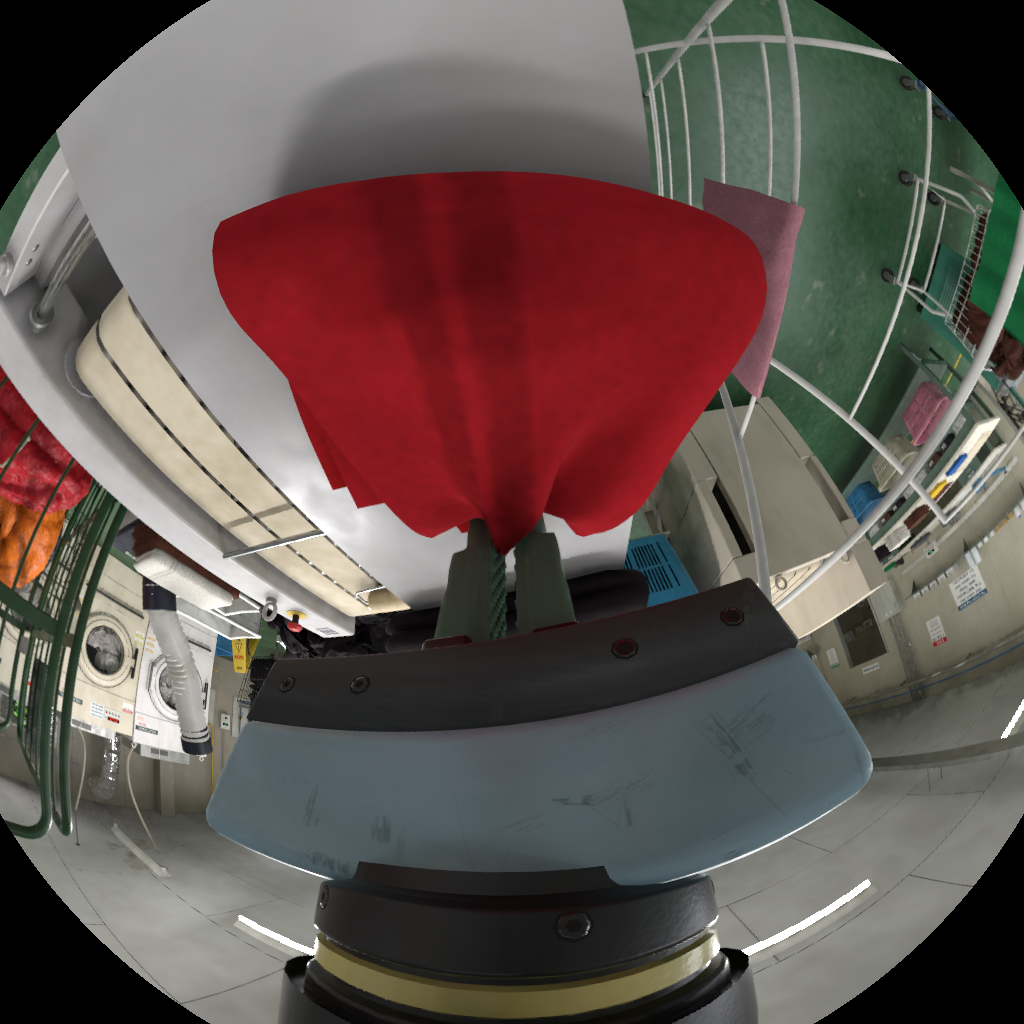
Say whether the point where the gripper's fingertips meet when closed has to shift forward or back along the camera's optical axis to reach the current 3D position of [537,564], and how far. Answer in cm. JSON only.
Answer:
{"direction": "back", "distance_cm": 4.8}

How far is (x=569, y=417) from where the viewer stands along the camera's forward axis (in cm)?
8.1

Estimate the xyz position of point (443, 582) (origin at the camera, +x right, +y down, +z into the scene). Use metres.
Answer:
(-0.041, 0.042, 0.208)

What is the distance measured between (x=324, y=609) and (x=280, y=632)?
0.773 m

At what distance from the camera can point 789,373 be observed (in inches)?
18.83

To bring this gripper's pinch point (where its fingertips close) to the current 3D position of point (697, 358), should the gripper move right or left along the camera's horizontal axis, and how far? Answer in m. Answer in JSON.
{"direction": "right", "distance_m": 0.045}

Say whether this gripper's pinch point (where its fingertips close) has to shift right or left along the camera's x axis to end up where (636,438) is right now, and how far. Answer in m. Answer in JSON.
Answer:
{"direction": "right", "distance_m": 0.038}

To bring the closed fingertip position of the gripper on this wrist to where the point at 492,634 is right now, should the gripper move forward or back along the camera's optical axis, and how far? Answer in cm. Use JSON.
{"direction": "back", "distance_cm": 6.3}

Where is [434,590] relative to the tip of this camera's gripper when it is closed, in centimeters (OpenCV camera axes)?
(-4.7, 4.3, 6.3)

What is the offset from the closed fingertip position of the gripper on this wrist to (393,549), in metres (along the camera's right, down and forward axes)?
(-0.058, 0.013, 0.019)

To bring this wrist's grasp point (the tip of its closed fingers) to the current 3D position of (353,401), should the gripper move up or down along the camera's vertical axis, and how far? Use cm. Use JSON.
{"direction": "up", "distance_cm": 3.1}

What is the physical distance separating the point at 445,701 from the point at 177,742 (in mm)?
4907

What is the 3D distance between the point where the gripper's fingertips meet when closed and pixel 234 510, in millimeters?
594

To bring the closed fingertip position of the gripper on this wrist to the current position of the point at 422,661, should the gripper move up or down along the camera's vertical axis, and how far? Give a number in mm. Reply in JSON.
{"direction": "down", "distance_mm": 23}

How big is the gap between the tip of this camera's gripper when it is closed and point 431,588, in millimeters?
87

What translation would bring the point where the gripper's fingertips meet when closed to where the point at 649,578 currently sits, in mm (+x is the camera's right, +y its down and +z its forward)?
(581, 275, 1267)

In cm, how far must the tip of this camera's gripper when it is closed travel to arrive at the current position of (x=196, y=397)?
49.7

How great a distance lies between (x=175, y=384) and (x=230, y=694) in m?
7.338

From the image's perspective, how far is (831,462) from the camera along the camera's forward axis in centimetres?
229.2

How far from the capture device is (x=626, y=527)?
183 mm
